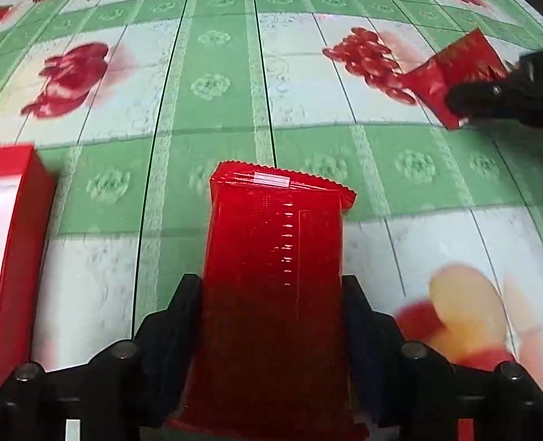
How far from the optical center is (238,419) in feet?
0.293

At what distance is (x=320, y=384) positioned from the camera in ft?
0.314

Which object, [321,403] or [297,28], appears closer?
[321,403]

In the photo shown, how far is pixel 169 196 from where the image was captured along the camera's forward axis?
0.149 m

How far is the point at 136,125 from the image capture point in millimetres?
172

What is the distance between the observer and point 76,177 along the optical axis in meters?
0.153

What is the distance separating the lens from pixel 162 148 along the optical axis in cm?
16.3

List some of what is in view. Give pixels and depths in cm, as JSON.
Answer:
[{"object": "open red box", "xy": [24, 230], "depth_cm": 11.7}, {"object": "small red packet", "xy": [449, 73], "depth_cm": 18.0}, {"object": "long red snack packet", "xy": [280, 253], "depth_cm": 11.5}, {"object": "fruit-print tablecloth", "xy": [207, 90], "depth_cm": 18.7}]

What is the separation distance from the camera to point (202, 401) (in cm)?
9.1

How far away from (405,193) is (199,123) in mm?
110

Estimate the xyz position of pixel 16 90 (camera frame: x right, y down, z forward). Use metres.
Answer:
(-0.188, -0.092, 0.190)

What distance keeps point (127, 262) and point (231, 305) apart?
2.10 inches

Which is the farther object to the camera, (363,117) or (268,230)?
(363,117)

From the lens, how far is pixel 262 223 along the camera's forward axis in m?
0.120

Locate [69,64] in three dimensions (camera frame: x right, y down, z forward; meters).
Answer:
(-0.149, -0.111, 0.203)

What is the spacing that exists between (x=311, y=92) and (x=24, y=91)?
0.201m

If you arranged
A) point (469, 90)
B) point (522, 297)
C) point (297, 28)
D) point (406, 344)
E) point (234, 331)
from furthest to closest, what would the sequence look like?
point (297, 28) → point (469, 90) → point (522, 297) → point (234, 331) → point (406, 344)

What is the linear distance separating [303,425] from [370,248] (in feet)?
0.256
